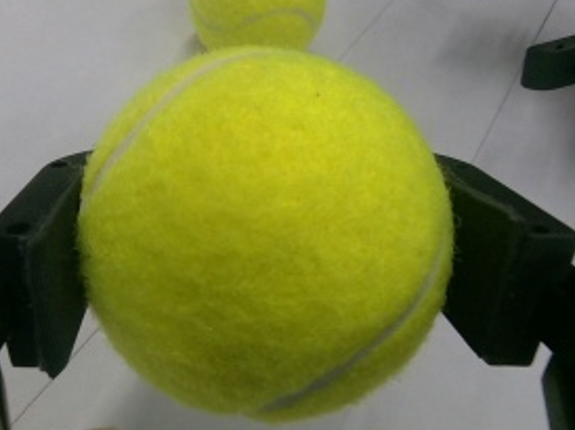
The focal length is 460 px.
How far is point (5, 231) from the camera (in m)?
0.076
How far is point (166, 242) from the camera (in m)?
0.075
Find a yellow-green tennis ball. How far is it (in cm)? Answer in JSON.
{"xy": [252, 7], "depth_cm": 19.6}
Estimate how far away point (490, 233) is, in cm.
8.4
